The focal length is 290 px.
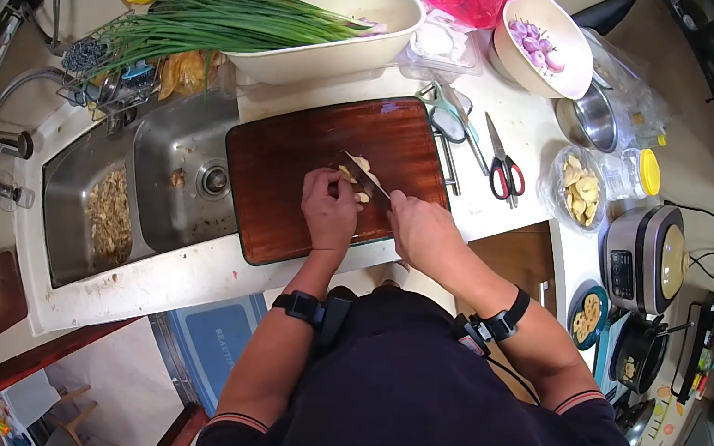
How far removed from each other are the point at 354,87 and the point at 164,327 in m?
1.477

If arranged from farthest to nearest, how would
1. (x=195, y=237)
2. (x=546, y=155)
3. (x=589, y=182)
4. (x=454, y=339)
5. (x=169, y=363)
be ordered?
(x=169, y=363)
(x=195, y=237)
(x=546, y=155)
(x=589, y=182)
(x=454, y=339)

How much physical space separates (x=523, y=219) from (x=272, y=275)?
20.41 inches

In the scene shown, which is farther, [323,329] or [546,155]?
[546,155]

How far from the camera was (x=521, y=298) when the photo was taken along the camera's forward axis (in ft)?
0.991

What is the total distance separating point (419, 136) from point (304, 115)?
20.9 cm

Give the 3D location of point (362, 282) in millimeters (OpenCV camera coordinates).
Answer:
(26, 263, 1237)

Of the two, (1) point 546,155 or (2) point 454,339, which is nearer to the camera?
(2) point 454,339

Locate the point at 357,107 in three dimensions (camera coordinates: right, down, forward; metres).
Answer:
(0.001, -0.211, 0.491)

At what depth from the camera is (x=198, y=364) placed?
1189mm

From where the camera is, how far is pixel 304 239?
18.41 inches

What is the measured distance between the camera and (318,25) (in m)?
0.330

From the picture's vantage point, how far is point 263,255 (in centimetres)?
45.8

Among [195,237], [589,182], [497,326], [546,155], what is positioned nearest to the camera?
[497,326]

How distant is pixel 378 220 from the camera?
0.485 meters

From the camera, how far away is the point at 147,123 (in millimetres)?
513

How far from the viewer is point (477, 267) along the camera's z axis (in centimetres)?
31.6

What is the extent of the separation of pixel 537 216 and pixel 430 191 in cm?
27.6

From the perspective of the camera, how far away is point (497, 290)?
30.6 centimetres

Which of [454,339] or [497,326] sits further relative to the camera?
[454,339]

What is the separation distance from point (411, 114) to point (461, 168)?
14.2 cm

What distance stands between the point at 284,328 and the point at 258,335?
3.7cm

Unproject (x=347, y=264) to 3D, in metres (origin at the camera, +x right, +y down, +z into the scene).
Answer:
(-0.016, 0.073, 0.502)
